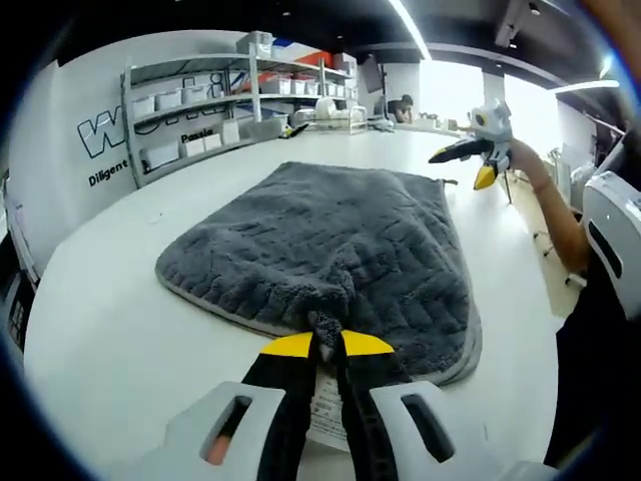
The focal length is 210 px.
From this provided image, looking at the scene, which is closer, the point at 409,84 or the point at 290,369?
the point at 290,369

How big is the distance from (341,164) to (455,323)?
0.460 metres

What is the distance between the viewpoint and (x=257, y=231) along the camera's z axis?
0.705ft

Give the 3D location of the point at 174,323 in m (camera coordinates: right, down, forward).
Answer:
(-0.125, 0.070, 0.134)

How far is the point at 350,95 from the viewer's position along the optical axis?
13.209 feet

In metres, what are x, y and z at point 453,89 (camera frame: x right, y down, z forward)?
(3.416, -3.969, 3.778)

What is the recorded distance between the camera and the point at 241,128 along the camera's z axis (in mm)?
2328

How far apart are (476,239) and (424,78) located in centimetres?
639.5

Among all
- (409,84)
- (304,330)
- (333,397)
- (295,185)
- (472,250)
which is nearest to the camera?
(333,397)

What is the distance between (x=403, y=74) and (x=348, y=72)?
190.8cm

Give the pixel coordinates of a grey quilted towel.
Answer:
(331,241)

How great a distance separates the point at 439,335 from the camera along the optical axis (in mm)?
107

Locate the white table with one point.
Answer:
(110,321)

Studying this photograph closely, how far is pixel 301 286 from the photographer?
0.140 metres

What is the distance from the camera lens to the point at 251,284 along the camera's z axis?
15.0cm

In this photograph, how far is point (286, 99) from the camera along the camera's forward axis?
3087 mm

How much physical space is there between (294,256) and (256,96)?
8.733ft

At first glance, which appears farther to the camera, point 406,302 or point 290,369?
point 406,302

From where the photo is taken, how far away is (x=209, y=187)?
0.445 m
